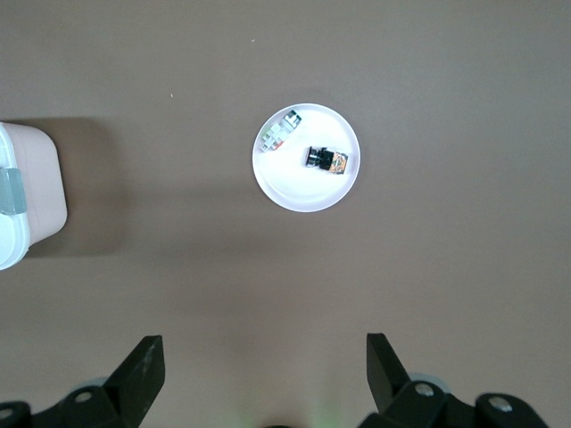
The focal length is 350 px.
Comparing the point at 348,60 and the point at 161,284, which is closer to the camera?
the point at 348,60

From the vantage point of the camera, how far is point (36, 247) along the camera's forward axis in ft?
2.173

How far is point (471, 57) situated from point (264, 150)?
37.5 centimetres

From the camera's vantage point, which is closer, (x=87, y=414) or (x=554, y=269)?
(x=87, y=414)

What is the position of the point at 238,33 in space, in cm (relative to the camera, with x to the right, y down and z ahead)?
(-8.1, -30.3, 57.1)

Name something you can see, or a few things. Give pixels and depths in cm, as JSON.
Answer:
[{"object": "pale pink plate", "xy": [303, 191], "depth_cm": 61.8}, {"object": "orange switch", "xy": [326, 160], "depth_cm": 58.6}, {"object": "white lidded box", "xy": [17, 204], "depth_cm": 48.8}]

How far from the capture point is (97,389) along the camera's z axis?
108 millimetres

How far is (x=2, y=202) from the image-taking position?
0.483 metres

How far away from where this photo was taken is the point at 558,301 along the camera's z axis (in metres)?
0.642

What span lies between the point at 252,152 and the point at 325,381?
477mm

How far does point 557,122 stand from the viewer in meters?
0.579

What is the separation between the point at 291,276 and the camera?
2.145 feet

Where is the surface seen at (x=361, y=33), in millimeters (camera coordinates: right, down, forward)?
(122, -299, 564)

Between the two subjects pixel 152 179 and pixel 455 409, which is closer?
pixel 455 409

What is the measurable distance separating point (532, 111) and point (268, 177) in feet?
1.516

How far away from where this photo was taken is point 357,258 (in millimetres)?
641

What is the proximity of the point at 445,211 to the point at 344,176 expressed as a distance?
0.637 ft

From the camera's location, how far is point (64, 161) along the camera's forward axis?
0.626m
